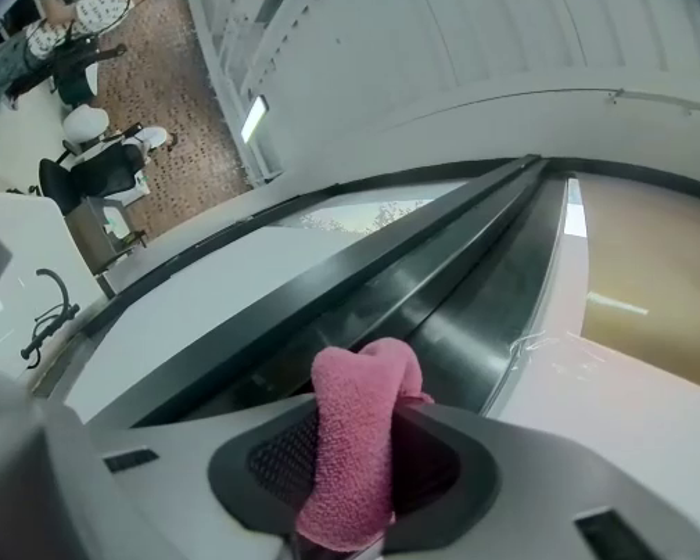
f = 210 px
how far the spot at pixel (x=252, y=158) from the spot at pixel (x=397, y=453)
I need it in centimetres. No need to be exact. around 365 centimetres
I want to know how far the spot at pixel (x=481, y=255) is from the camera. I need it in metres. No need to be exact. around 0.20 metres
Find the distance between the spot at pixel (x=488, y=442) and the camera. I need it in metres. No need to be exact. around 0.05 metres
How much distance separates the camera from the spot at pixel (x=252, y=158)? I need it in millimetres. around 2802 millimetres
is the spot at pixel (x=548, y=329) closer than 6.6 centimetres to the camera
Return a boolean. false
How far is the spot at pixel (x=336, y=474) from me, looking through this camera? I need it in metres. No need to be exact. around 0.07 metres
